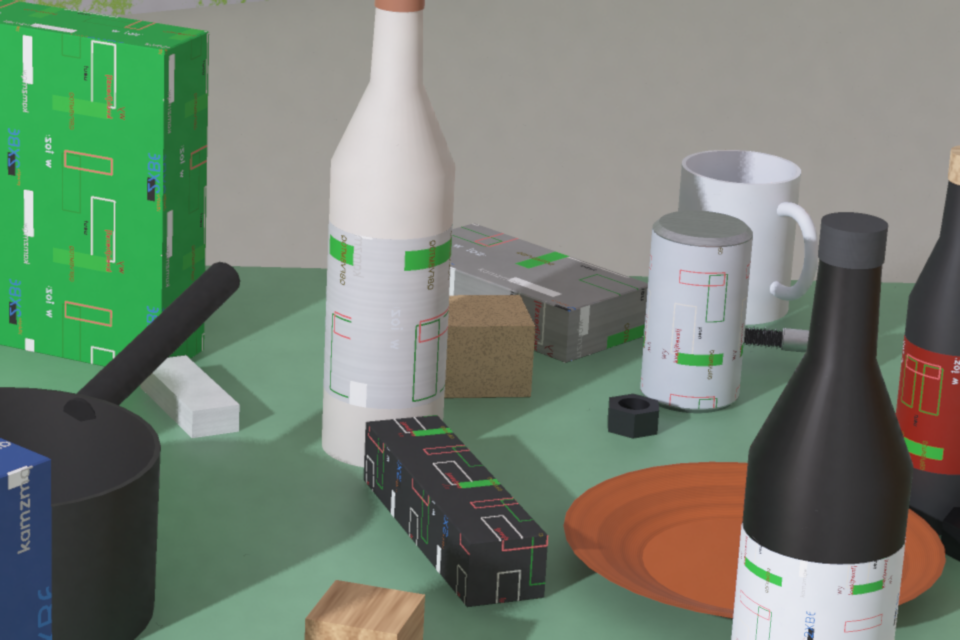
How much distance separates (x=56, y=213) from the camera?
1.82 meters

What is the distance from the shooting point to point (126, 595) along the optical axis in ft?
4.78

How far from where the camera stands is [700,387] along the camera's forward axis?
1.81m

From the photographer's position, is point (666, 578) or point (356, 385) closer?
point (666, 578)

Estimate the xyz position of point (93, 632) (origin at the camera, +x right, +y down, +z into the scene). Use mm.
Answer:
(-202, 164, 1444)

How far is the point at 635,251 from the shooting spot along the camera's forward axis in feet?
13.25

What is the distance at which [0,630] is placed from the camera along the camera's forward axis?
122.2 cm

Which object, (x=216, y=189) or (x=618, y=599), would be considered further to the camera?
(x=216, y=189)

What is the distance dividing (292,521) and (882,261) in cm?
51.1

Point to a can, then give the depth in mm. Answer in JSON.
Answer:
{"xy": [696, 310], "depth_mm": 1793}

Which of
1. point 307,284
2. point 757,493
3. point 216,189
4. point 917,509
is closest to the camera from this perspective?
point 757,493

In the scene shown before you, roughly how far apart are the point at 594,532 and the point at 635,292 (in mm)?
365

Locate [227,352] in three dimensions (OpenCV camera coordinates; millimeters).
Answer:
(-172, 22, 1884)

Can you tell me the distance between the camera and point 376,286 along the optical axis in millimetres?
1668

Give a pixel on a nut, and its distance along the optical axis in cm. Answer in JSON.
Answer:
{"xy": [633, 416], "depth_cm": 177.0}

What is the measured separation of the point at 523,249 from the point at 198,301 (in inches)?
16.30

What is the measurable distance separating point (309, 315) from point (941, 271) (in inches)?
20.61

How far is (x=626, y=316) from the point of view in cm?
193.2

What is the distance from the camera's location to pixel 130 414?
1522 mm
